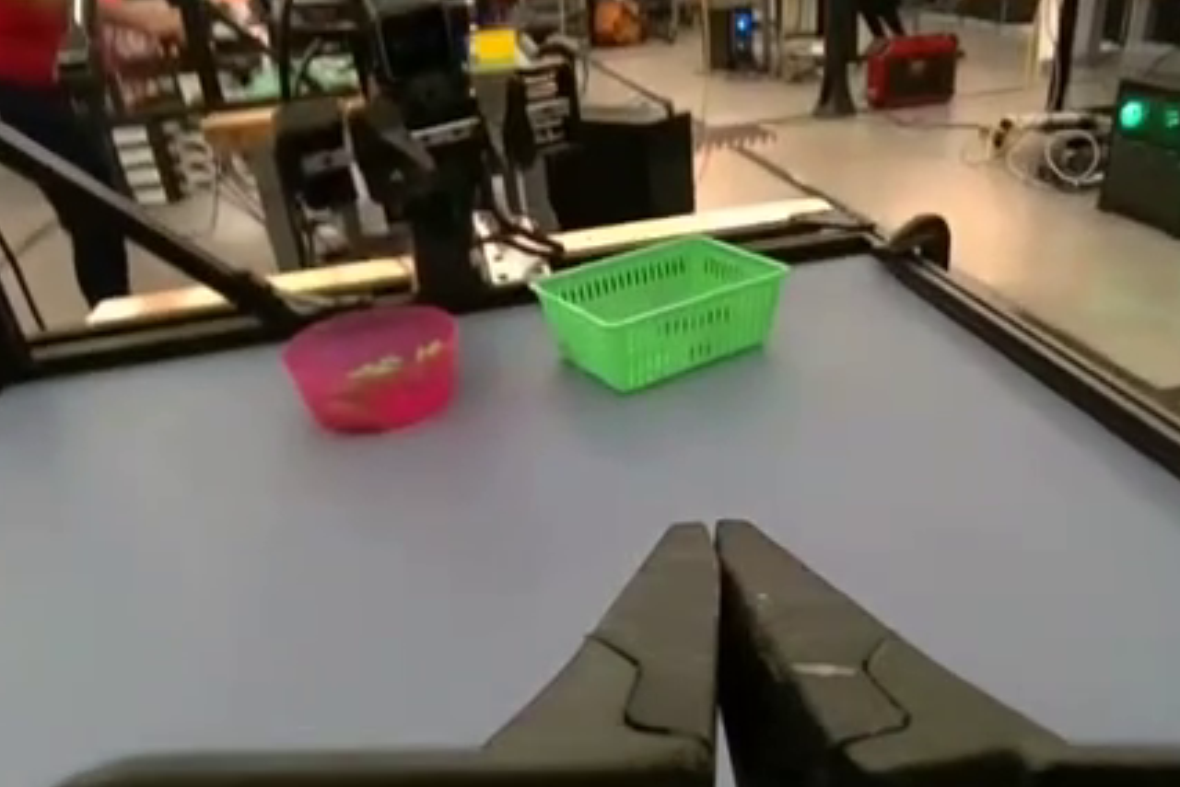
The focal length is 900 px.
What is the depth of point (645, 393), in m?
0.596
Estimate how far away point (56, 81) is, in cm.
189.4
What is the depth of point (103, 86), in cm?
189.6
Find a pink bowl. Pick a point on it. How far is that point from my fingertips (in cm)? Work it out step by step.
Where the fingertips would meet: at (706, 576), depth: about 10.9 cm
Pink bowl: at (338, 354), depth: about 64.2 cm
Forward = object depth - fingertip depth = 64.2 - 10.9 = 53.3 cm
Right of the fingertips: about -21.1 cm
Down from the fingertips: about -6.7 cm
Straight-line distance = sqrt(forward^2 + right^2 + down^2) = sqrt(53.3^2 + (-21.1)^2 + (-6.7)^2) = 57.7 cm
